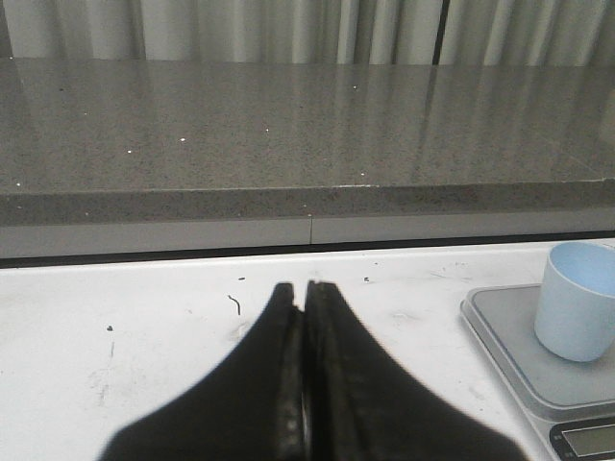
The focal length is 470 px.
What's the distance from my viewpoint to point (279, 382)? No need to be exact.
3 in
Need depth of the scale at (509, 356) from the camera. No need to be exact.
16 in
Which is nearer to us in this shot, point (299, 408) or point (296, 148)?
Point (299, 408)
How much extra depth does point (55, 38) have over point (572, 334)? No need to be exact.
26 in
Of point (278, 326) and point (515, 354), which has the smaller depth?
Point (278, 326)
